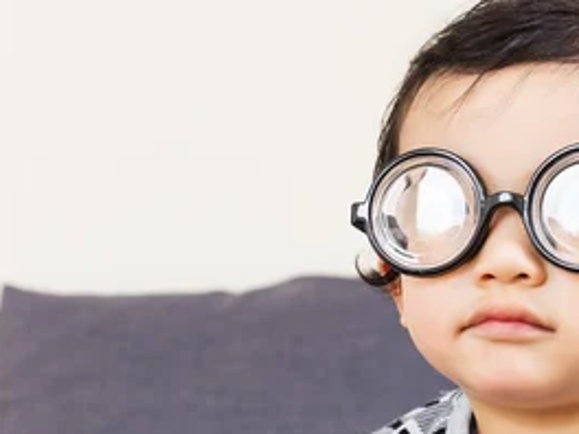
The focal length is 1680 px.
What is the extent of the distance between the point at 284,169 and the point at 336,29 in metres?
0.29

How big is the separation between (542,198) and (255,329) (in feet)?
4.96

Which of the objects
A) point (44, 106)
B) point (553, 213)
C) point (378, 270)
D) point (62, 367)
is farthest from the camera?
point (44, 106)

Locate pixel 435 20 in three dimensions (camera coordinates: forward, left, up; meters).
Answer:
(3.28, -0.28, 0.38)

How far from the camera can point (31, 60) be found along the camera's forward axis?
312cm

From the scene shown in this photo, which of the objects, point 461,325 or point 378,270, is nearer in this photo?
point 461,325

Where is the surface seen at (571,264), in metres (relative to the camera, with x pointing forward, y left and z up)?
(0.88, -0.15, -0.02)

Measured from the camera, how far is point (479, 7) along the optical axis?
1.03 m

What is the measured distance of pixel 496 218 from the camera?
89 centimetres

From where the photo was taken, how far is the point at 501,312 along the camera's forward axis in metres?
0.89

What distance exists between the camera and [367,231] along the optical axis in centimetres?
95

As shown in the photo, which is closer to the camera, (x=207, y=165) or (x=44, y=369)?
(x=44, y=369)

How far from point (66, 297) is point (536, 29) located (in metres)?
1.56

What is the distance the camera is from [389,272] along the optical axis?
1015mm

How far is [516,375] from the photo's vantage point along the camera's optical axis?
2.92 feet

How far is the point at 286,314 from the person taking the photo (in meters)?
2.39

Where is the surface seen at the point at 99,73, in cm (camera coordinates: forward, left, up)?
(314, 35, 26)

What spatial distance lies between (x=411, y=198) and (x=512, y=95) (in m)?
0.08

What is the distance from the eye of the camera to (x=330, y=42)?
127 inches

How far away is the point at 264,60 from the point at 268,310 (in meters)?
0.92

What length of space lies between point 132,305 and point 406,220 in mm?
1513

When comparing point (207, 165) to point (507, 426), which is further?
point (207, 165)

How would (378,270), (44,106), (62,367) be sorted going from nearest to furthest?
(378,270), (62,367), (44,106)
